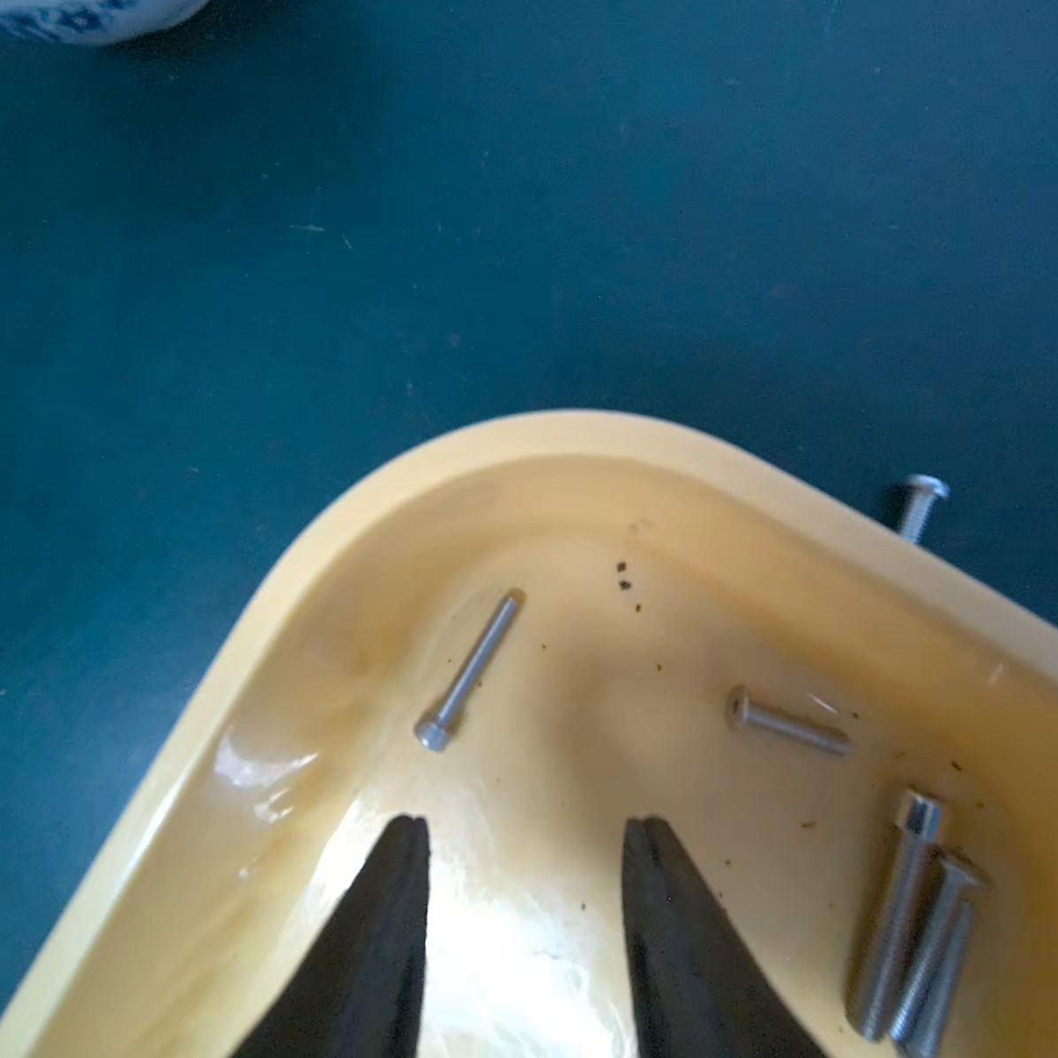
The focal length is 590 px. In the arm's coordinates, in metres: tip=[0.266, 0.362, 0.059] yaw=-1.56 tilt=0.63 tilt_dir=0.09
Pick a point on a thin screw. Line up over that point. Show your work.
Thin screw: at (744, 714)
Spot straight below the gripper: (522, 785)
Error right in the picture ≈ 0.050 m
Error up in the picture ≈ 0.015 m
Picture right, in the arm's axes = (cos(yaw), sin(yaw)) = (cos(-1.56), sin(-1.56)) = (0.011, -1.000)
Picture up, in the arm's axes = (-sin(yaw), cos(yaw)) = (1.000, 0.011)
Move = error right · picture right + error up · picture up = 0.050 · (0.011, -1.000) + 0.015 · (1.000, 0.011) = (0.016, -0.050) m
New position = tip + move = (0.266, 0.362) + (0.016, -0.050) = (0.282, 0.312) m
Length of the move = √(0.016² + (-0.050)²) = 0.052 m
Lined up to begin with (within 0.02 m)? 0.052 ≥ 0.02, so no
